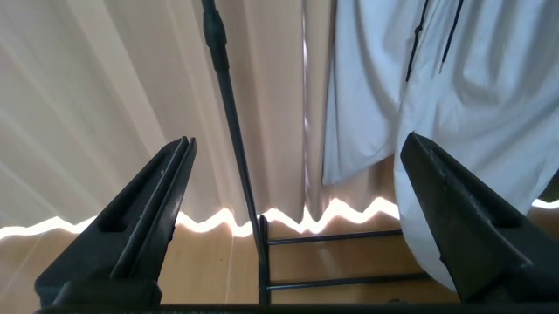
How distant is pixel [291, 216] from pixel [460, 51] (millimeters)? 844 mm.
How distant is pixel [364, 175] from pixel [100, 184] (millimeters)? 912 mm.
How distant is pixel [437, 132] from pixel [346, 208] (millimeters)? 639 mm.
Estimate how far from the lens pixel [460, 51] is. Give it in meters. 0.439 m.
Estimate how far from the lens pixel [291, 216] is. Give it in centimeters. 114.4 cm.
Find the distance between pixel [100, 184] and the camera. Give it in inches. 39.1 in.
